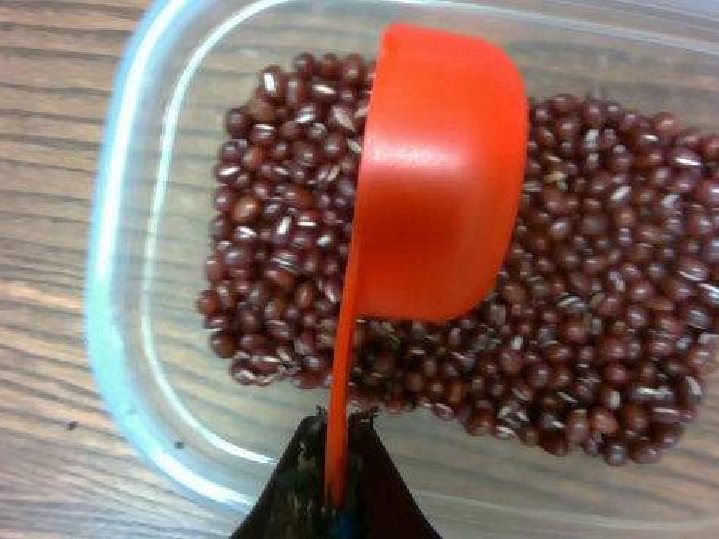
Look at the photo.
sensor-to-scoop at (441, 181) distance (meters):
0.09
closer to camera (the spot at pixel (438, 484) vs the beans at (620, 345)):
beans at (620, 345)
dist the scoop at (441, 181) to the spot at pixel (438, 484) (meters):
0.12
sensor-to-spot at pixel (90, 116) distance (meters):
0.16
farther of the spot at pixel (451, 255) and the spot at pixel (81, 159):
spot at pixel (81, 159)
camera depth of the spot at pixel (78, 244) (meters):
0.17
